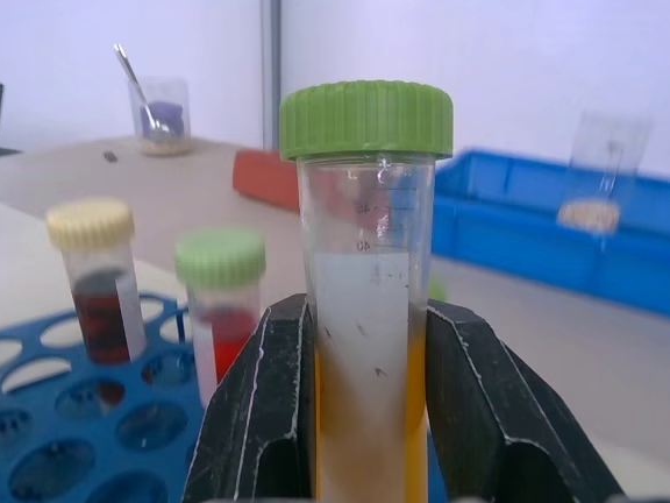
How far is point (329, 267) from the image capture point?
83mm

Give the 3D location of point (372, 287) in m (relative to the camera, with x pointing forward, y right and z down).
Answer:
(0.082, 0.007, 0.006)

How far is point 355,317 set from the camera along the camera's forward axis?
3.27 inches

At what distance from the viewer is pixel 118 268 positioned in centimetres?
20.0

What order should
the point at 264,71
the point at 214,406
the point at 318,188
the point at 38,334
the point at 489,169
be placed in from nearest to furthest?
the point at 214,406 < the point at 318,188 < the point at 38,334 < the point at 489,169 < the point at 264,71

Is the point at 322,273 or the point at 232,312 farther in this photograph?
the point at 232,312

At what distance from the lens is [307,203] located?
0.085m

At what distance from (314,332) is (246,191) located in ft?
1.614

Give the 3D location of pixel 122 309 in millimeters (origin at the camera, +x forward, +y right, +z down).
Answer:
(204, -96, 26)

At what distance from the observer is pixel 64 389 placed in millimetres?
195

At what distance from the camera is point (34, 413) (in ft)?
0.591

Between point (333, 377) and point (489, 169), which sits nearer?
point (333, 377)

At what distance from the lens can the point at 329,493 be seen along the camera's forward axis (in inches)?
3.53

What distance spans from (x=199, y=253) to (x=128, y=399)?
0.077 metres

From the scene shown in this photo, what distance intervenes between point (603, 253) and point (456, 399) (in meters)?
0.339

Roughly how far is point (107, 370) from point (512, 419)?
0.198m

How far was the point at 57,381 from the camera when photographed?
7.87 inches

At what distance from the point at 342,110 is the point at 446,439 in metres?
0.057

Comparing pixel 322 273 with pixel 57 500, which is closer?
pixel 322 273

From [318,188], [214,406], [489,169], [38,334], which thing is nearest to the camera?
[214,406]

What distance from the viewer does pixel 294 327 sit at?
0.253ft

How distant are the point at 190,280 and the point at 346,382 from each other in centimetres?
9.9

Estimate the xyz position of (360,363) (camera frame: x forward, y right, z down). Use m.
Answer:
(0.084, 0.005, 0.021)
